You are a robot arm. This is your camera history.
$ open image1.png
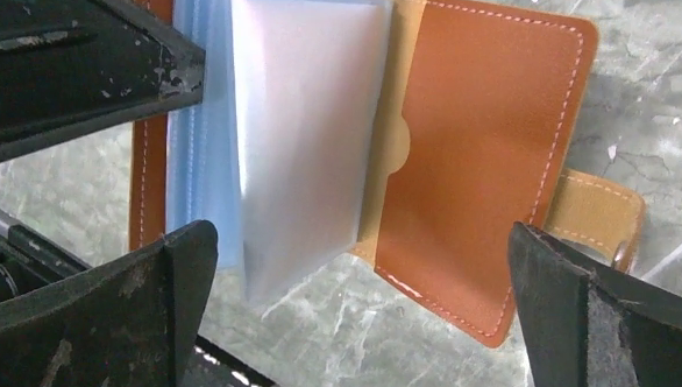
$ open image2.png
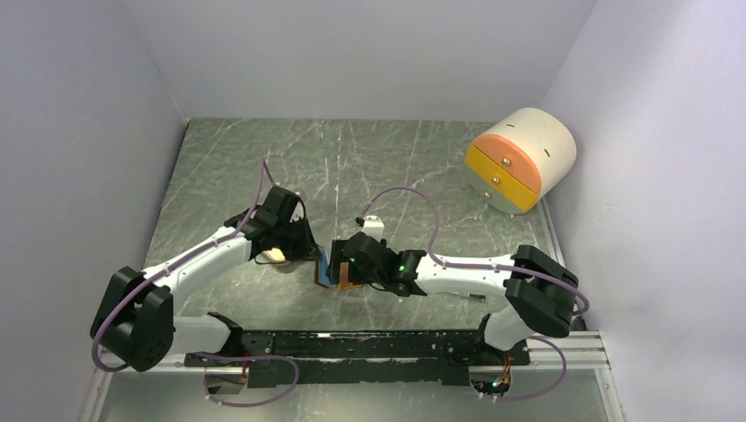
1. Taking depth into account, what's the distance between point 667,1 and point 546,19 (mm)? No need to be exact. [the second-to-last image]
49 mm
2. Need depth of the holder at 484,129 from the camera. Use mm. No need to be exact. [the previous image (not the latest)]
151 mm
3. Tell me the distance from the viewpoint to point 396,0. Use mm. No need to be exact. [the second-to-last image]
163 mm
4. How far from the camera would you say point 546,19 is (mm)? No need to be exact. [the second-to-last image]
133 mm
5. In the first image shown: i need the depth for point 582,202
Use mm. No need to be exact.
143 mm
